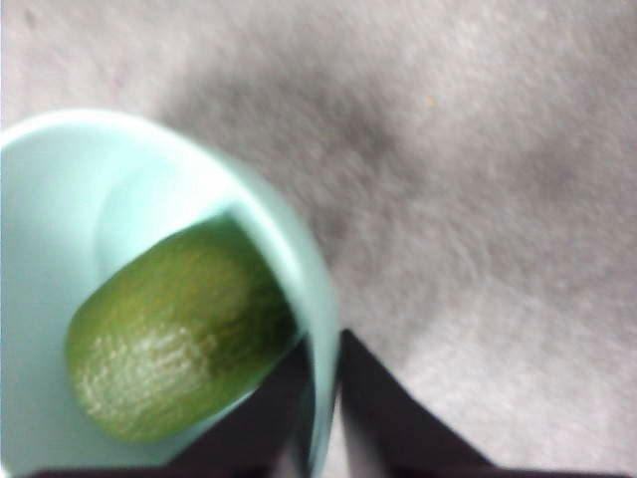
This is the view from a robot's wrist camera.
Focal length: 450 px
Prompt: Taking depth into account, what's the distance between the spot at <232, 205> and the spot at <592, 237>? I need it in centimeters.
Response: ~10.2 cm

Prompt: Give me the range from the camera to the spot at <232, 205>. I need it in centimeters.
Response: ~13.4 cm

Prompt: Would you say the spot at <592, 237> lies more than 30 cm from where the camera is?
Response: No

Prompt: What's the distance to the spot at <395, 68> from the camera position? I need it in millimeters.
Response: ~130 mm

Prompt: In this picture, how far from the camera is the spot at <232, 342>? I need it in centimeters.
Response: ~11.4 cm

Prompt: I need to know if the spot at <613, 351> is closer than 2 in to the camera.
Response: No

